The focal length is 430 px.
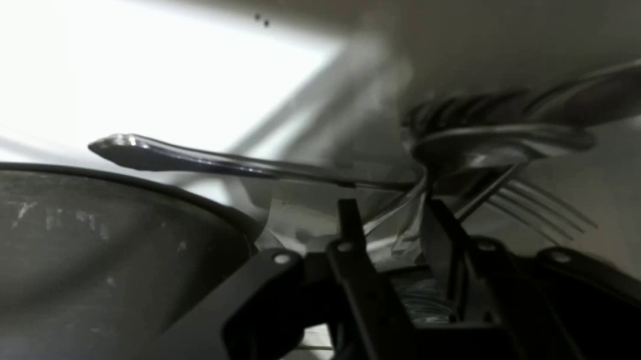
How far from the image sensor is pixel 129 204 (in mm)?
148

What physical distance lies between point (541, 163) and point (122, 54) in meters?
0.137

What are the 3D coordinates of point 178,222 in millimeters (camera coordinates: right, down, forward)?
(-52, 16, 157)

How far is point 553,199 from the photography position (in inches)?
7.18

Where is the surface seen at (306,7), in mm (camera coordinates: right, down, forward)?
(-3, -37, 93)

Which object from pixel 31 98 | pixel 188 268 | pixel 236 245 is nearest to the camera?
pixel 31 98

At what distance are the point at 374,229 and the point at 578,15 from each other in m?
0.124

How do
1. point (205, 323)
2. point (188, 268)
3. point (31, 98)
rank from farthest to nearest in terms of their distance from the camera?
1. point (188, 268)
2. point (31, 98)
3. point (205, 323)

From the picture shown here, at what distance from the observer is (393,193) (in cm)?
16.9

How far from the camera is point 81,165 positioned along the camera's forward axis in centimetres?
14.8

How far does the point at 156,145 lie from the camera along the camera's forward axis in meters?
0.138

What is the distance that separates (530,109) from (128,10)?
105 mm

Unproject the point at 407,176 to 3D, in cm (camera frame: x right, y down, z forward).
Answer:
(3.1, -0.1, 15.6)

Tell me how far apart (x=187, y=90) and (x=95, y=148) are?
46mm

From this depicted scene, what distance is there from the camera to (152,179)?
0.517ft

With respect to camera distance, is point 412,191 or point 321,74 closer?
point 321,74

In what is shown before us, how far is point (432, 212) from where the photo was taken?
0.520 ft

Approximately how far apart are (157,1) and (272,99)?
0.039 meters

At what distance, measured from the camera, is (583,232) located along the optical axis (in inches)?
8.74

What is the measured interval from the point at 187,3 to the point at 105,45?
0.082 feet

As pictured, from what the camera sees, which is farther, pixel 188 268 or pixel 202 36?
pixel 188 268

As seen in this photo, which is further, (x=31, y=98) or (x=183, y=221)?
(x=183, y=221)

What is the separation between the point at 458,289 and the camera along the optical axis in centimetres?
13.6
